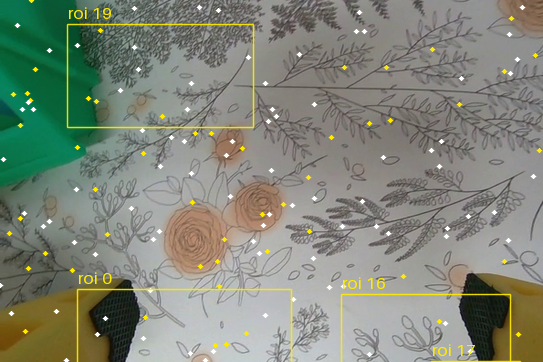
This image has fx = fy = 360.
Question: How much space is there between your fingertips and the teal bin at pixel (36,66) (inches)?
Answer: Approximately 7.3 inches.

